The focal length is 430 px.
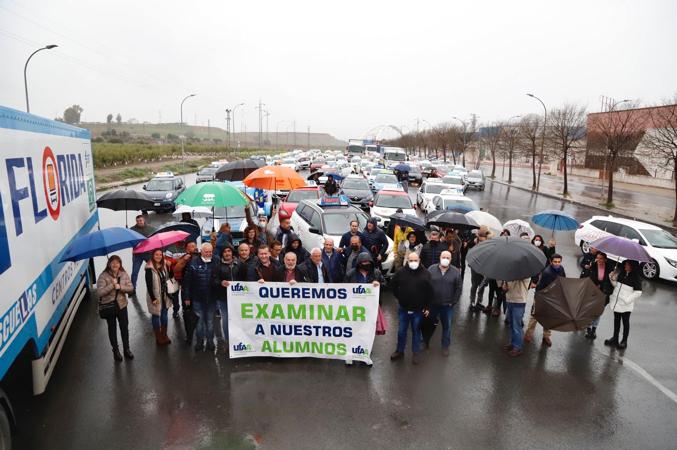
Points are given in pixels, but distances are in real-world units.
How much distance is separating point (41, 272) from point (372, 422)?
13.6ft

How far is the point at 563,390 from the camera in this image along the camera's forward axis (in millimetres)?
5883

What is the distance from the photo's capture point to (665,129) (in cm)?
2059

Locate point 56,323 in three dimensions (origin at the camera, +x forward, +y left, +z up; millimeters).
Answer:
(5328, 3529, -1238)

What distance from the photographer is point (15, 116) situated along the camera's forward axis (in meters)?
4.35

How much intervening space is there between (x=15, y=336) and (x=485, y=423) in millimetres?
5070

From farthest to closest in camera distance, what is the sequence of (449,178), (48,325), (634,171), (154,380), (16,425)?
(634,171)
(449,178)
(154,380)
(48,325)
(16,425)

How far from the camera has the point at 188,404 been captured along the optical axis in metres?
5.32

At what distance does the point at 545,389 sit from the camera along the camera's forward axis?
5887 mm

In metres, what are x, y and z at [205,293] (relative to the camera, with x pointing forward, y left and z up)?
(6.31, 1.97, -1.02)

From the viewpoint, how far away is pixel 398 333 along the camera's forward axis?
630cm

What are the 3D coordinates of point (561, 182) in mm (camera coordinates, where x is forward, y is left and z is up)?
(43844, -22977, 4372)

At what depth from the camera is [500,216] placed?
2108cm

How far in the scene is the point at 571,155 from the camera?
36.2m

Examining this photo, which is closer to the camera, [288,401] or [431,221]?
[288,401]

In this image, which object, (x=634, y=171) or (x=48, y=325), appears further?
(x=634, y=171)

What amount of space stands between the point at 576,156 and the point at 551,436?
43.0 meters

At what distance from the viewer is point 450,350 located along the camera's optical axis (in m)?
6.92

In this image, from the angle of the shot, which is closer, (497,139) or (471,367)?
(471,367)

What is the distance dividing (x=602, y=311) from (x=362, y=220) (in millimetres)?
5842

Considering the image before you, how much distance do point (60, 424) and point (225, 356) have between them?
220 cm

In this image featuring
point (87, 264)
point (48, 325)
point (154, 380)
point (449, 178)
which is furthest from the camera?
point (449, 178)

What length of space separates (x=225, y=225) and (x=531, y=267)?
5610mm
